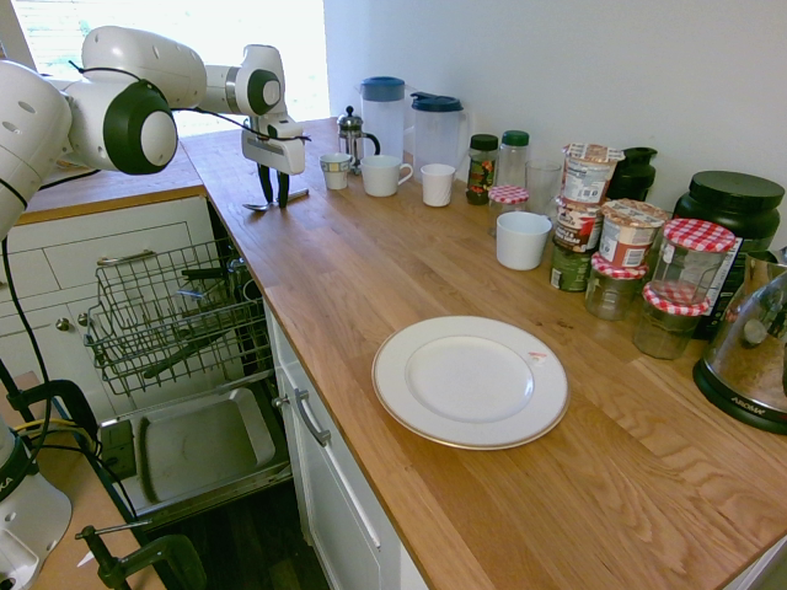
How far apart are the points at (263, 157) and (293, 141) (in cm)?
11.2
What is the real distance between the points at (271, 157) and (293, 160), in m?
0.080
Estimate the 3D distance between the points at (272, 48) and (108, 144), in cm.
52.1
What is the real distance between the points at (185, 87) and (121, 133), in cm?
18.9
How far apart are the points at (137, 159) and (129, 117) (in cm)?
4.9
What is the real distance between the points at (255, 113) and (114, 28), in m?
0.340
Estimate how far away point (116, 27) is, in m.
0.603
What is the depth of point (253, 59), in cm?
92.7
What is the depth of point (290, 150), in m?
1.015
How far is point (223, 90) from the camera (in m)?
0.904
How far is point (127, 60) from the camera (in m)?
0.604
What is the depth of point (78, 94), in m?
0.560
